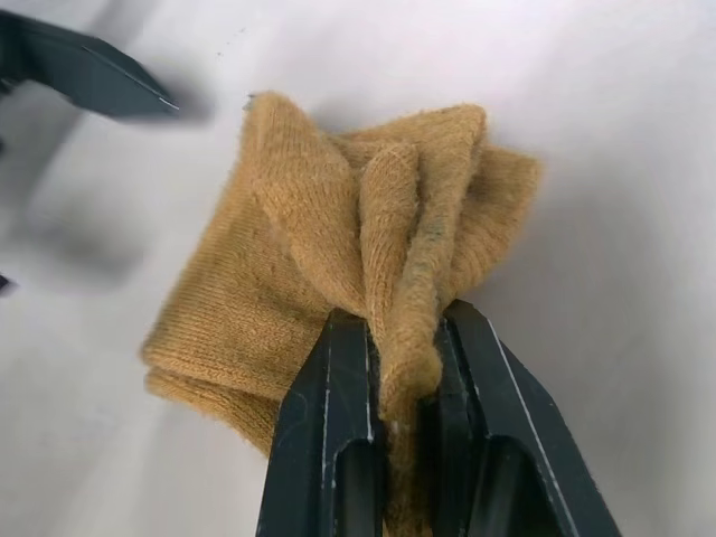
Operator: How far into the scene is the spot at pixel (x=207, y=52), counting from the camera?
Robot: Approx. 168 mm
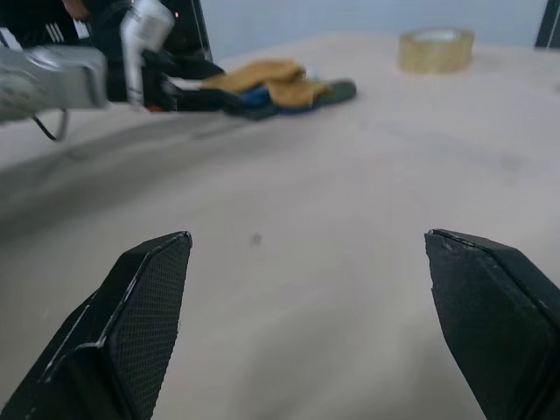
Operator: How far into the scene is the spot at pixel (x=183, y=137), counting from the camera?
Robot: Approx. 409 mm
